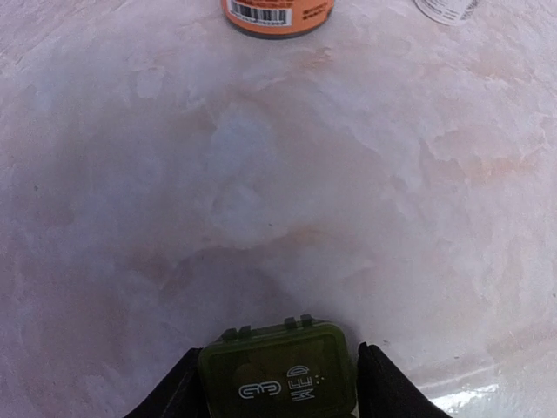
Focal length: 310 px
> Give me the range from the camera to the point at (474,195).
Around 4.2 in.
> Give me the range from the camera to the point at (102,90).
Around 4.6 in.
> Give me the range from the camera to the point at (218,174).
Around 4.3 in.
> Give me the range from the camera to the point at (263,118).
Around 4.5 in.
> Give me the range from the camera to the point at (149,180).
Around 4.3 in.
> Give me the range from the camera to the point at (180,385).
Around 2.8 in.
